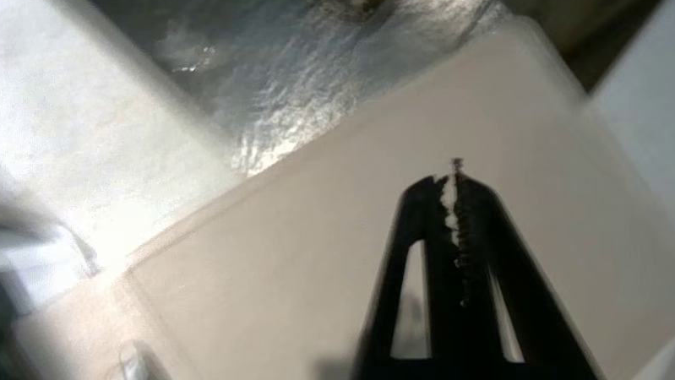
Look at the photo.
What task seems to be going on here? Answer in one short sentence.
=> A gripper is being held over a pale flat surface, but the exact task isn't clear.
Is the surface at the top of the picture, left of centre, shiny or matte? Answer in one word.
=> Shiny
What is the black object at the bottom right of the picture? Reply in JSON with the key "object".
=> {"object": "gripper"}
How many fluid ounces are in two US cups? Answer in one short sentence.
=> There are 16 US fluid ounces in two US cups.
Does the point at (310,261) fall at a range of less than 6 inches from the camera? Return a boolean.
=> False
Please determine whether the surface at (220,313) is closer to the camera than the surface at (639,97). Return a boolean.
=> True
